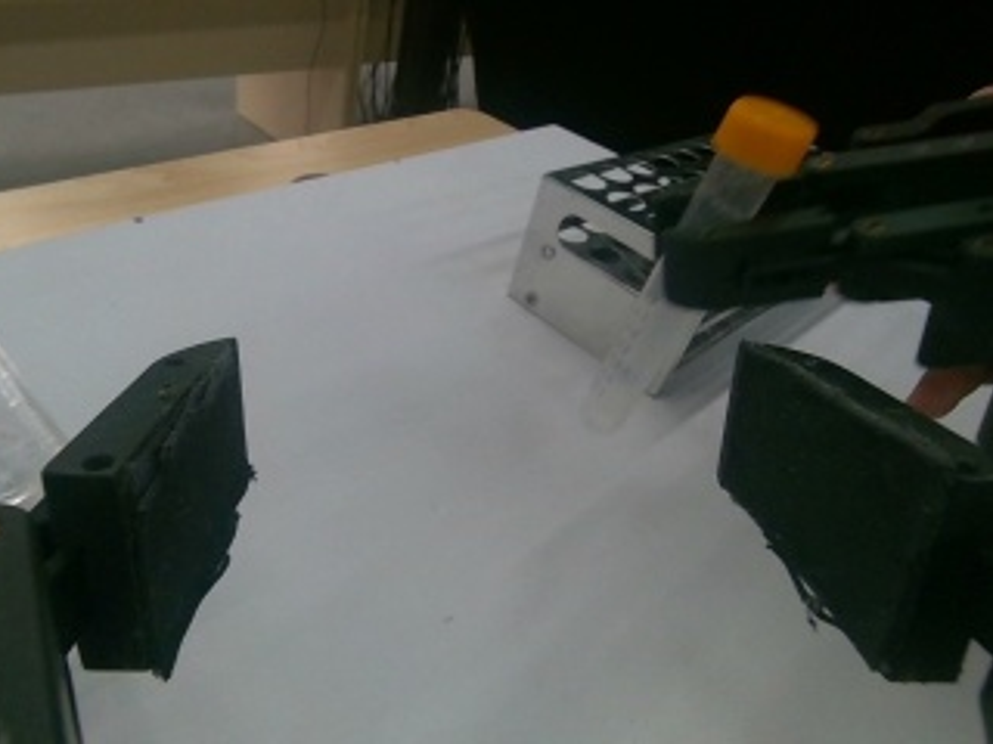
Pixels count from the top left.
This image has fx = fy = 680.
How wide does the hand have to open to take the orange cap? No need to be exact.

2 cm.

